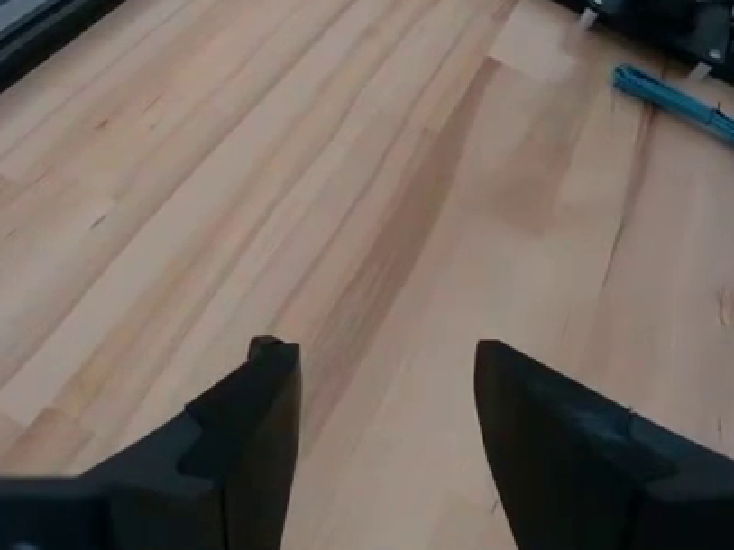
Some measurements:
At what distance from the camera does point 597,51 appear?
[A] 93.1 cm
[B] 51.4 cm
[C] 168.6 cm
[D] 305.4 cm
B
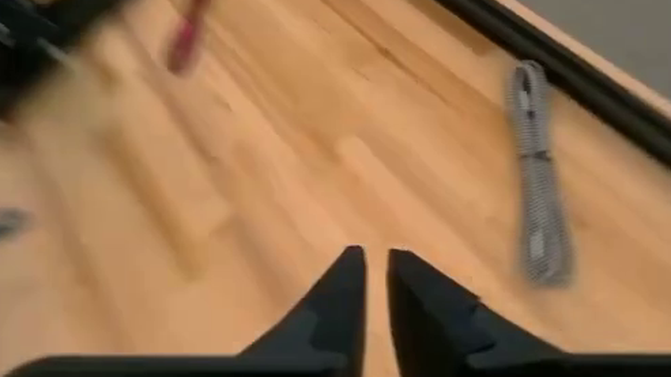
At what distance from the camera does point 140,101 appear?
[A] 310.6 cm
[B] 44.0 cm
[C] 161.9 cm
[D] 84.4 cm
B
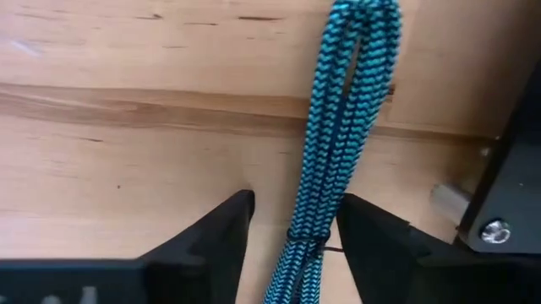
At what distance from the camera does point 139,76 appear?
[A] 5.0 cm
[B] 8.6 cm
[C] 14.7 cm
B
